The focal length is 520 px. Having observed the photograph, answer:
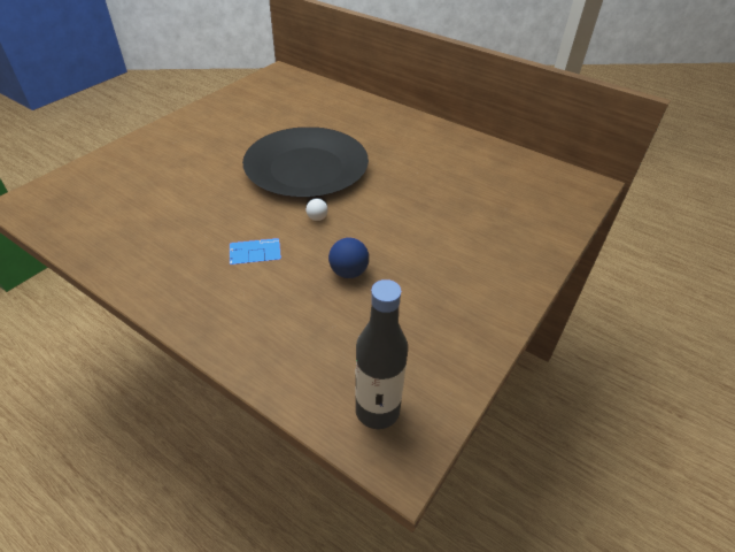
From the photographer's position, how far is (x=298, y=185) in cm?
103.7

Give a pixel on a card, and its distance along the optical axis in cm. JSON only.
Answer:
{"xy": [254, 251], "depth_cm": 90.4}

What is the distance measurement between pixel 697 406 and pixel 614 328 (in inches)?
11.94

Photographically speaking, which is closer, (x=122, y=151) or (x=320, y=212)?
(x=320, y=212)

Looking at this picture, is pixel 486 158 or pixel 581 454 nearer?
pixel 486 158

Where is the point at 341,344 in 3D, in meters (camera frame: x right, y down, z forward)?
(-0.038, 0.101, 0.769)

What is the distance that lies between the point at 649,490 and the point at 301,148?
45.32 inches

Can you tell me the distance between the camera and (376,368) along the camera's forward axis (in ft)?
1.902

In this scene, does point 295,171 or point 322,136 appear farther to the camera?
point 322,136

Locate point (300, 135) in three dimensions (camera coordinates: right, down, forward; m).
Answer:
(-0.148, -0.310, 1.148)

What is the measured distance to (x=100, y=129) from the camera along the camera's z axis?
7.740ft

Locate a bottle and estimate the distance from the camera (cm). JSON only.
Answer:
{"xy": [381, 360], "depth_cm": 57.3}

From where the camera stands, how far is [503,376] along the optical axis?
0.737 meters

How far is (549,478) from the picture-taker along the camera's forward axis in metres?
1.274

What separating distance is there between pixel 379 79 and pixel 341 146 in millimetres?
276

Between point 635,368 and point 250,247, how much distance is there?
46.93 inches

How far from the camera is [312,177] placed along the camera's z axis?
105.7cm

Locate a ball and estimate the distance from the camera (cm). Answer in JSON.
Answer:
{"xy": [348, 258], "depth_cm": 81.8}

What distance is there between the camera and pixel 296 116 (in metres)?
1.237

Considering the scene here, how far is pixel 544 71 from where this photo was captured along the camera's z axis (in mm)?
1043
